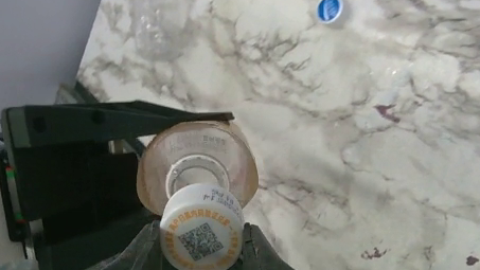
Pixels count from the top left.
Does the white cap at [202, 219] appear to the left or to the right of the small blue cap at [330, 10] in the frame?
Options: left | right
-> left
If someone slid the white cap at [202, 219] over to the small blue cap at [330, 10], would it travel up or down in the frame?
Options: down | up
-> up
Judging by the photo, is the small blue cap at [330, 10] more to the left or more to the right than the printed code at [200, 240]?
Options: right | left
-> right
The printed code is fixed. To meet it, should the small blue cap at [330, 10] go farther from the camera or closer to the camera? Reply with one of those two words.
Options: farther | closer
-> closer
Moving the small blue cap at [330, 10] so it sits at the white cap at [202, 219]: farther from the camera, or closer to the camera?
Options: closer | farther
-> closer
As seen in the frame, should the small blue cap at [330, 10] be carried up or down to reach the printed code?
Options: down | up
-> down
